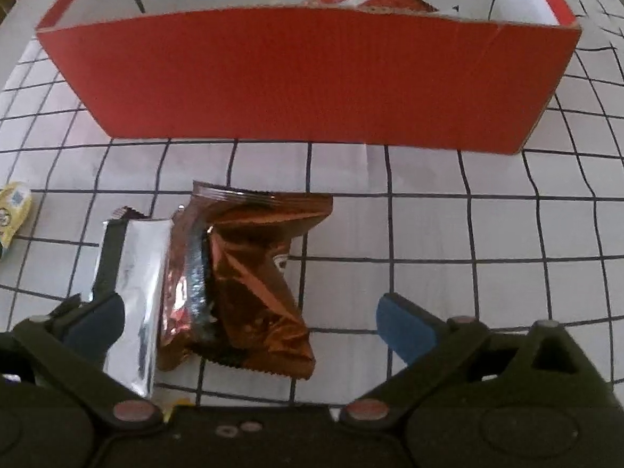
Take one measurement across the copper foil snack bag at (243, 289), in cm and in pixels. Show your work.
Real size ≈ 7.6 cm
Opposite edges: (236, 367), (253, 192)
Apparent size = √((253 − 236)² + (367 − 192)²) = 176 px
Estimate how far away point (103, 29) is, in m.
0.17
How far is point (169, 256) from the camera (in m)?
0.20
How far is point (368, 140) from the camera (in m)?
0.23
